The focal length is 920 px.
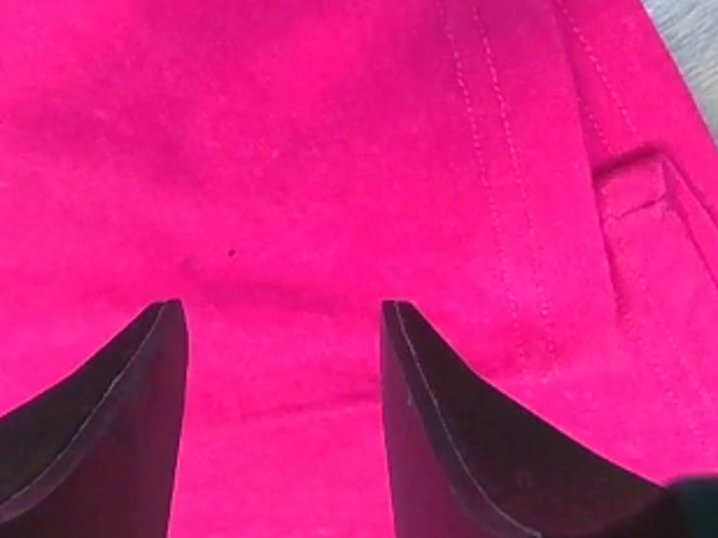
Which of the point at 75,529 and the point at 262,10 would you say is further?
the point at 262,10

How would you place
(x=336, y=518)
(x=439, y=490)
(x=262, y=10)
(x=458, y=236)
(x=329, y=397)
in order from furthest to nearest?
(x=336, y=518) > (x=329, y=397) > (x=458, y=236) > (x=262, y=10) > (x=439, y=490)

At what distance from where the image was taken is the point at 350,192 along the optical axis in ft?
0.684

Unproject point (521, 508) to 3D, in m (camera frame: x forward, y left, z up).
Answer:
(0.071, -0.012, -0.018)

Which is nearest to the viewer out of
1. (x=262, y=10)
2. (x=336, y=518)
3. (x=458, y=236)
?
(x=262, y=10)

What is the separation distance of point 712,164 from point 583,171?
29 millimetres

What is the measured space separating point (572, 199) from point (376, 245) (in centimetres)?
4.6

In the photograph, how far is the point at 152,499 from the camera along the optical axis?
0.391ft

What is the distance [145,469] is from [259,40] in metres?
0.106

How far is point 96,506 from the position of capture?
0.090 metres

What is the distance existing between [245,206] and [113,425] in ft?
0.389

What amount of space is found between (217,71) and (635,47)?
0.088 meters

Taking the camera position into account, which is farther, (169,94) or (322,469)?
(322,469)

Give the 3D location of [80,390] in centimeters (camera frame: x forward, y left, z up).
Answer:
(10.5, 3.2, -1.4)

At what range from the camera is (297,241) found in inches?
8.47

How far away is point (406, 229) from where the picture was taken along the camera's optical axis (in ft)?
0.698

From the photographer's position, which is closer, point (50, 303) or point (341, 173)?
point (341, 173)

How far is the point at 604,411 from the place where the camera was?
0.237 meters

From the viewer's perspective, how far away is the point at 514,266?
21.5cm

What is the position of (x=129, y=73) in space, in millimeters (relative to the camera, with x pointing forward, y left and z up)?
(194, 50, 42)

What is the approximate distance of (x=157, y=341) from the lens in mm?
126

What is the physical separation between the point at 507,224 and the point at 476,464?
0.131 metres

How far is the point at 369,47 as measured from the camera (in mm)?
191
